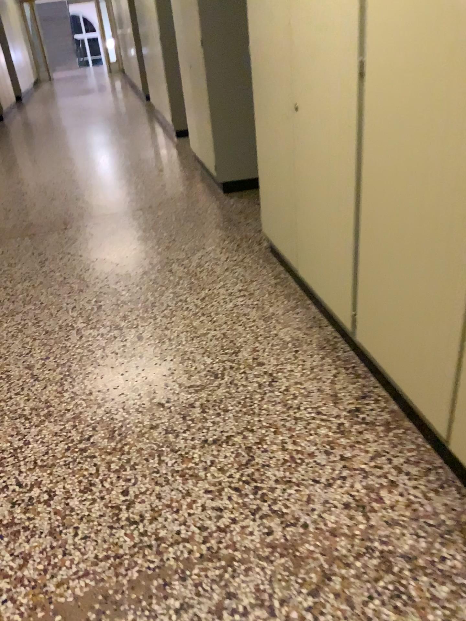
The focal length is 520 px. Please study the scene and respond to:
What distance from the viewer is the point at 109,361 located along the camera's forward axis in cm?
240

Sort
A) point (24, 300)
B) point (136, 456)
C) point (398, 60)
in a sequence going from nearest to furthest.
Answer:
point (398, 60)
point (136, 456)
point (24, 300)

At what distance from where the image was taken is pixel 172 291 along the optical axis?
9.72ft

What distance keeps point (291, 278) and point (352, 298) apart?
851 mm

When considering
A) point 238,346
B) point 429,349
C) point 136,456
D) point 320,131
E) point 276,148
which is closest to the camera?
point 429,349

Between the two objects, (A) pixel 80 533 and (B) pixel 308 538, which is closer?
(B) pixel 308 538

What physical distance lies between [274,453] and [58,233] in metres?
2.93

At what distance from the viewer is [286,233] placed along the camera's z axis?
9.18 feet

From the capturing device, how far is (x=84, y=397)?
219 cm

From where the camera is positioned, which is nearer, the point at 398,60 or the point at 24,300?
the point at 398,60

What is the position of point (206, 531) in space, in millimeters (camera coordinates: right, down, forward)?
(-78, 690, 1562)

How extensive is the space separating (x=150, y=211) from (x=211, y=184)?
0.69m

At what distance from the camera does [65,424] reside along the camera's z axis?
2.05 m

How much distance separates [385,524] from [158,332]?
1444mm

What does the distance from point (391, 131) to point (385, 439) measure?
1.03m

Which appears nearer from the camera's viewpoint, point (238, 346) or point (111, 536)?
point (111, 536)

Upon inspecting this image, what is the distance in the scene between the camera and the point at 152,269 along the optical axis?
128 inches

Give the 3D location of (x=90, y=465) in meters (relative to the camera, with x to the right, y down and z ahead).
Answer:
(-0.51, 0.58, 1.84)

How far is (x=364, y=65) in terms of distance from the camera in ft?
5.23

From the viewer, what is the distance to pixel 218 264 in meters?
3.22

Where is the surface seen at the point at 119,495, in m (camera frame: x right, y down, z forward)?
(-0.38, 0.64, 1.71)

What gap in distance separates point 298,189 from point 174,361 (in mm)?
973

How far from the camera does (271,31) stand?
229 cm
